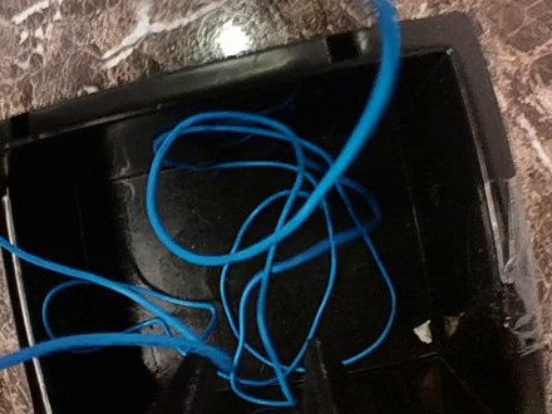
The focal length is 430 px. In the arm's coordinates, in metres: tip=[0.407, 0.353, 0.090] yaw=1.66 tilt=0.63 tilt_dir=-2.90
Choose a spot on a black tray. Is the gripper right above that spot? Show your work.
Black tray: at (481, 334)
Spot straight below the gripper: (281, 308)
Error right in the image ≈ 0.059 m
Error up in the image ≈ 0.001 m
Image right, in the arm's axes = (cos(yaw), sin(yaw)) = (cos(1.66), sin(1.66)) = (-0.089, 0.996)
Image up, in the arm's axes = (-sin(yaw), cos(yaw)) = (-0.996, -0.089)
Move = error right × image right + error up × image up = 0.059 × (-0.089, 0.996) + 0.001 × (-0.996, -0.089) = (-0.006, 0.059) m
Goal = tip + move = (0.407, 0.353) + (-0.006, 0.059) = (0.401, 0.412) m
Length of the move = √((-0.006)² + 0.059²) = 0.059 m
Lined up (within 0.02 m)? 0.059 ≥ 0.02, so no
